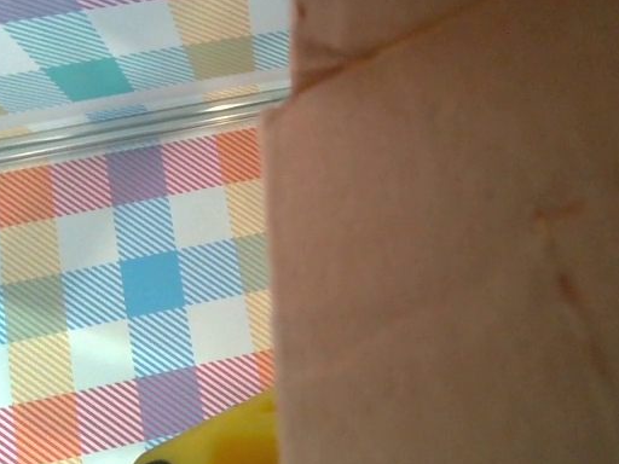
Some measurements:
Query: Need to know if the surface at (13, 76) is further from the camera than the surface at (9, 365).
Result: no
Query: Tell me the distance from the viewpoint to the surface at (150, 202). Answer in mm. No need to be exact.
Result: 740 mm
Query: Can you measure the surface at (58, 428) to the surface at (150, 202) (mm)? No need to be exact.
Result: 347 mm
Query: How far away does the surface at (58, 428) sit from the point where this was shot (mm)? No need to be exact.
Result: 665 mm
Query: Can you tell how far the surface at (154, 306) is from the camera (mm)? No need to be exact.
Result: 707 mm
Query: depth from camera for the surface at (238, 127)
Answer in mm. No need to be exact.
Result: 770 mm
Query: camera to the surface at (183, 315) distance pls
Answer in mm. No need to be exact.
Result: 706 mm
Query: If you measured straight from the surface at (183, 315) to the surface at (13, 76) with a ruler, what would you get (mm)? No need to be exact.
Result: 385 mm
